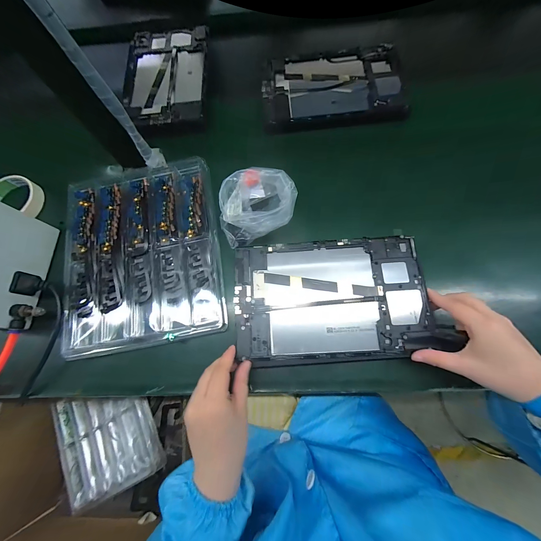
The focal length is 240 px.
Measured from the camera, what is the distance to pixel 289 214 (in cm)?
32.0

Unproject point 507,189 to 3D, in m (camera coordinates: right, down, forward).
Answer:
(0.433, -0.147, 0.443)

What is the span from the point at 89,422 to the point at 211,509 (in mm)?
498

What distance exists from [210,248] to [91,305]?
0.184 m

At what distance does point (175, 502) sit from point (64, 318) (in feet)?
0.873

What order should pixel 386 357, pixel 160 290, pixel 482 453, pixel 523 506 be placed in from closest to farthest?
pixel 386 357, pixel 160 290, pixel 523 506, pixel 482 453

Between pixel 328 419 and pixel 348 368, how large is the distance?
0.464 ft

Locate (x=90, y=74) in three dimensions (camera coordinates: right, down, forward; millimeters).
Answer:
(-205, -223, 276)

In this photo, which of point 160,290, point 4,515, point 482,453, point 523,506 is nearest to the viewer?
point 160,290

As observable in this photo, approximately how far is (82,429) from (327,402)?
0.567 metres

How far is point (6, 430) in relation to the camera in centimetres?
47.6

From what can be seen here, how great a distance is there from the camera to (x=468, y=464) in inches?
32.25

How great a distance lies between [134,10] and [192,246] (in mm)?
685

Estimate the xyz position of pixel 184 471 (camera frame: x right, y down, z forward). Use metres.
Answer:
(-0.098, 0.229, 0.276)

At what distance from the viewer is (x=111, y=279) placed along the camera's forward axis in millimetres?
346

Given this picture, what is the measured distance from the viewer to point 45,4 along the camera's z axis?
22.1 cm

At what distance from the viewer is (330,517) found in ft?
0.769

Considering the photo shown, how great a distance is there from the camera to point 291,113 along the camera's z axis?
1.326 feet

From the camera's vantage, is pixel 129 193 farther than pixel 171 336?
Yes

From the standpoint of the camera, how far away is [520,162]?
16.87 inches

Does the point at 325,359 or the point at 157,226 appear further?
the point at 157,226

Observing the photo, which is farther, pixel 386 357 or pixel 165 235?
pixel 165 235

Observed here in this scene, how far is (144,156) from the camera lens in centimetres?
38.1
